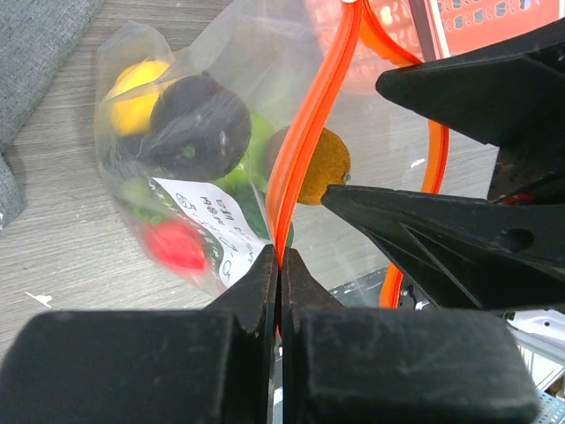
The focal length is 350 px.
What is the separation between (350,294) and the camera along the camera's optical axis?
1.648ft

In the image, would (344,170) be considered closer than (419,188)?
Yes

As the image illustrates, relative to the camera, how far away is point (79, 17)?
0.871 ft

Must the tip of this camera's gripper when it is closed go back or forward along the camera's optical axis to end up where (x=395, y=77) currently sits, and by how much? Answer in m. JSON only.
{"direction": "forward", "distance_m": 0.029}

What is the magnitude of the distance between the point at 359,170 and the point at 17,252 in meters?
0.383

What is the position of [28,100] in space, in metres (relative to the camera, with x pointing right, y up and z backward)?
(-0.195, 0.087, -0.262)

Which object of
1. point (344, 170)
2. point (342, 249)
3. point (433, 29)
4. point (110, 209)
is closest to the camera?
point (344, 170)

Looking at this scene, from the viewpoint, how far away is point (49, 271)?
0.982ft

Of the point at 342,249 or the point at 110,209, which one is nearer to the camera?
the point at 110,209

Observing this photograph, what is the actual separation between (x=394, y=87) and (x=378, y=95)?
299mm

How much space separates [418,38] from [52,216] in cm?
33.6

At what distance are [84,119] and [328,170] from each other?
0.214 meters

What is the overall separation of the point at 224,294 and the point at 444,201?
0.282 ft

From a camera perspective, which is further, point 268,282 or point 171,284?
point 171,284

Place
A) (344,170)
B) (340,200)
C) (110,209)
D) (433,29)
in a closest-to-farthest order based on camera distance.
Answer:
(340,200) < (344,170) < (433,29) < (110,209)

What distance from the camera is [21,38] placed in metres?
0.254

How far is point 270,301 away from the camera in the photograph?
90 millimetres

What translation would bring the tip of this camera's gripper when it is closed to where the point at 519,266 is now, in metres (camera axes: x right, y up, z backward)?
(0.088, -0.002, 0.025)

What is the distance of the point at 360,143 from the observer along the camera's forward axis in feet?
1.510

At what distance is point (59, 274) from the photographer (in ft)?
0.996

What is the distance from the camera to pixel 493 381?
0.100 feet

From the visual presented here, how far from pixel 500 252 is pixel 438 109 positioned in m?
0.102

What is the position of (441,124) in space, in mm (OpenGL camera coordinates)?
(89, 49, -192)

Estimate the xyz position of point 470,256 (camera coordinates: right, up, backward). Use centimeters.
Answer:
(7.3, -1.7, -13.5)

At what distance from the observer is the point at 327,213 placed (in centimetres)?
45.1

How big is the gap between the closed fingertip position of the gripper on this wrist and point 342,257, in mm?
345

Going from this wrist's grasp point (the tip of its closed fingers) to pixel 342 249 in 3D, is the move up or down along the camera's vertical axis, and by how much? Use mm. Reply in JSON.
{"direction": "down", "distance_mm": 32}
